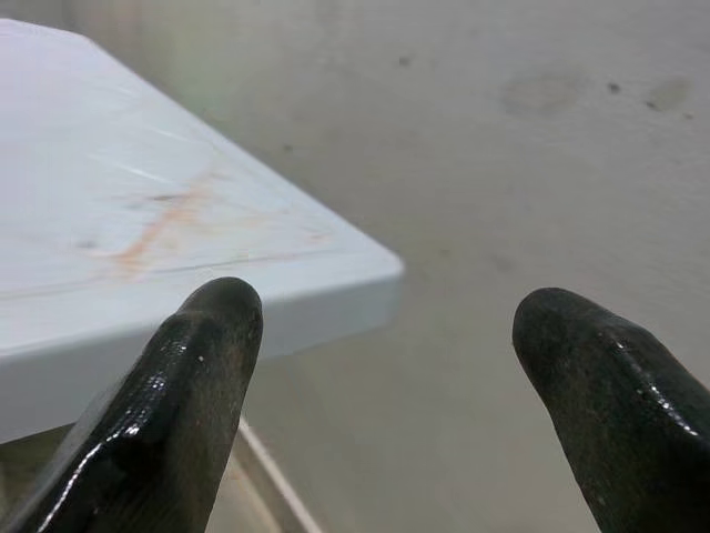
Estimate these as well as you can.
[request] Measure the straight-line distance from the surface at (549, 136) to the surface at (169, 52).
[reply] approx. 90.8 cm
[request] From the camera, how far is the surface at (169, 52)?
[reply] approx. 100.4 cm
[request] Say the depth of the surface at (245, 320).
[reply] approx. 9.3 cm
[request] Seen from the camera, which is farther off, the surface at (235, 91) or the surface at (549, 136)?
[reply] the surface at (235, 91)
